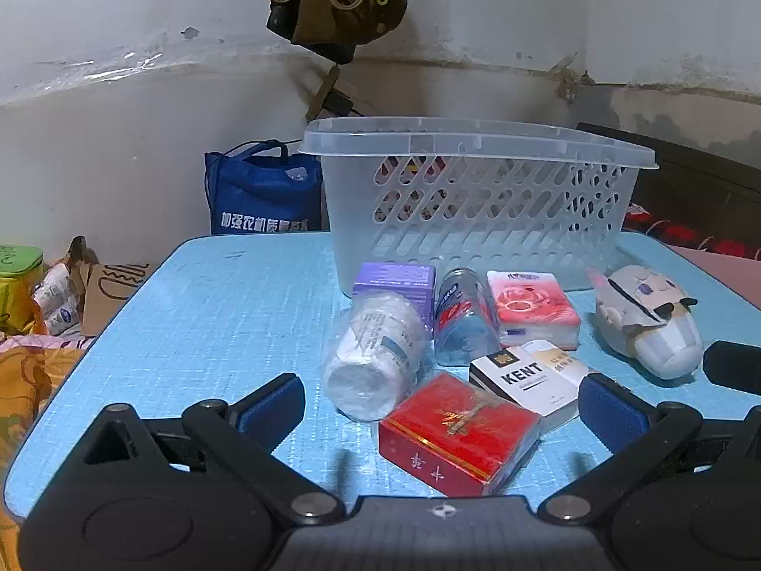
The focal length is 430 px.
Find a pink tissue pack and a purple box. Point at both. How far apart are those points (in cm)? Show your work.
Pink tissue pack: at (532, 309), depth ≈ 27.4 cm
Purple box: at (397, 282), depth ≈ 26.8 cm
Difference across the image ≈ 8.8 cm
Depth difference = 27.4 − 26.8 = 0.6 cm
Straight-line distance = √(difference across the image² + depth difference²) = √(8.8² + 0.6²) = 8.8 cm
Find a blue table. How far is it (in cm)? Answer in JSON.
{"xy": [222, 309], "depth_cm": 30.0}
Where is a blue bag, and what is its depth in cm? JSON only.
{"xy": [262, 195], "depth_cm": 82.1}
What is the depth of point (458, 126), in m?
0.441
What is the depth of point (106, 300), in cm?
74.2
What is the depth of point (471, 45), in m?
1.067
